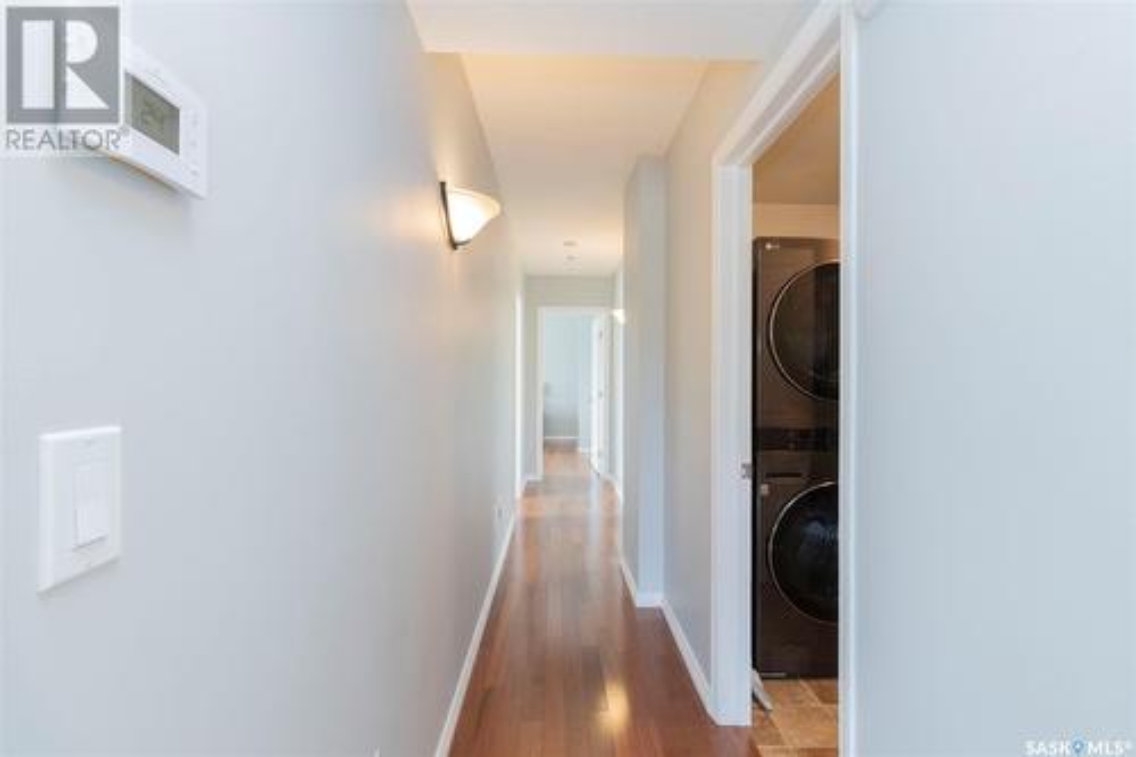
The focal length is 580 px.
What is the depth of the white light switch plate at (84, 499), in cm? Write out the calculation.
Edges: (79, 429), (79, 576)
Actual size ~ 12.5 cm
Size in pixels = 576 - 429 = 147 px
Depth = focal length * actual size / size in pixels = 580 * 12.5 / 147 = 49.3 cm
